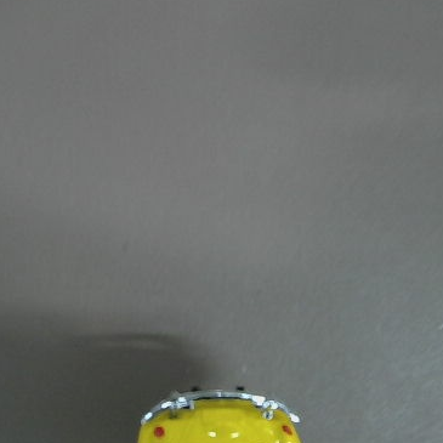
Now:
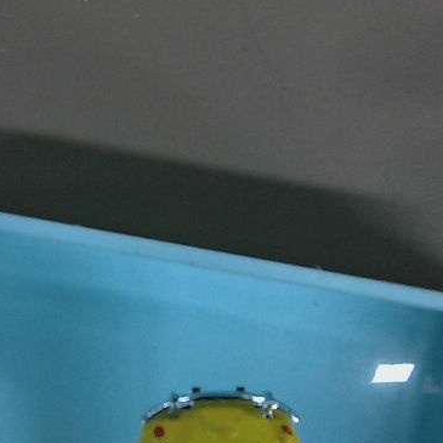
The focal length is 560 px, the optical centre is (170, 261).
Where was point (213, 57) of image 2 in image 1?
out of view
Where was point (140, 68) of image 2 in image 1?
out of view
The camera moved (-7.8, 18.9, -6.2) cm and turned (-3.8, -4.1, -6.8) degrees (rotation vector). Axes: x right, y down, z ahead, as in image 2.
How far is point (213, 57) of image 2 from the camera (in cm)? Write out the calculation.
Match in image 1: out of view, so can't triangulate
Depth ≈ 25.1 cm
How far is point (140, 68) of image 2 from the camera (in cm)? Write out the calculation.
Match in image 1: out of view, so can't triangulate
Depth ≈ 25.2 cm
